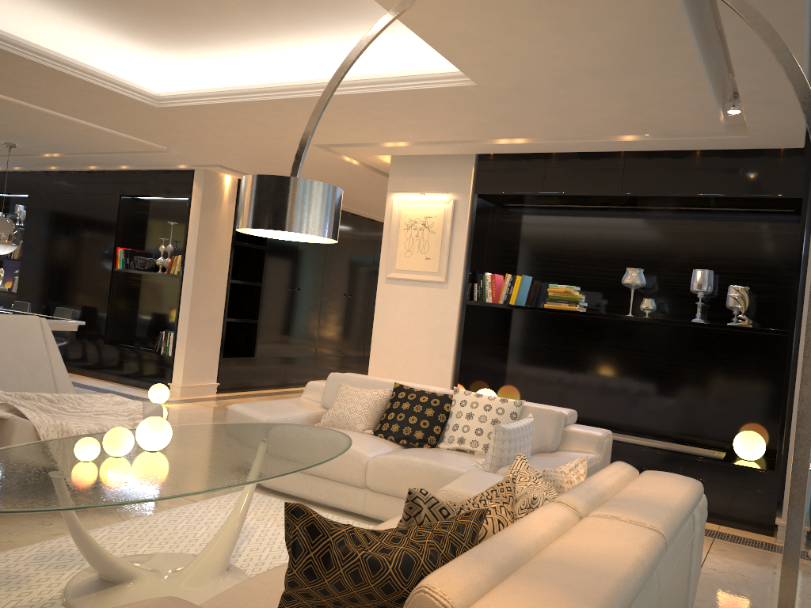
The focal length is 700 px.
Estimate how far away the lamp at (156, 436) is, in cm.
292.9
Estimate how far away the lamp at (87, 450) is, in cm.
265.7
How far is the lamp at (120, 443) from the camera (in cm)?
277.8
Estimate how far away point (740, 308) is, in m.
4.988
